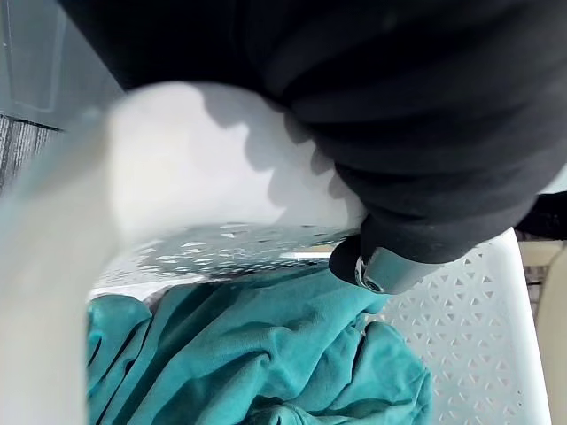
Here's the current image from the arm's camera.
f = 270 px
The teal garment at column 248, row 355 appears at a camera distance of 143 mm.
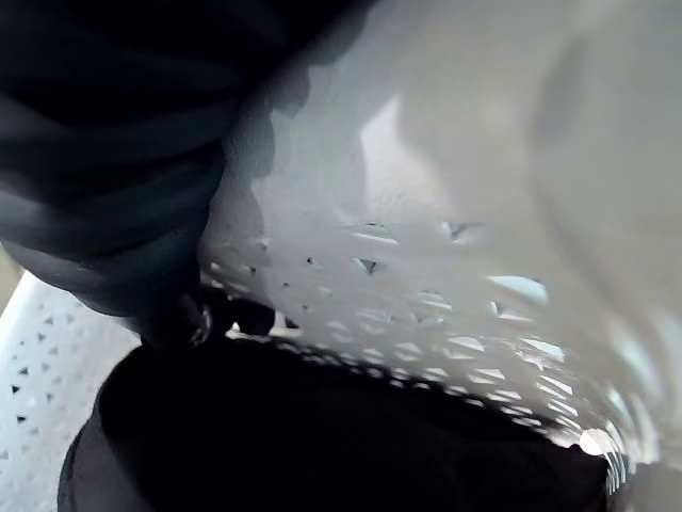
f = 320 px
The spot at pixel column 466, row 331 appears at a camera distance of 84 mm.
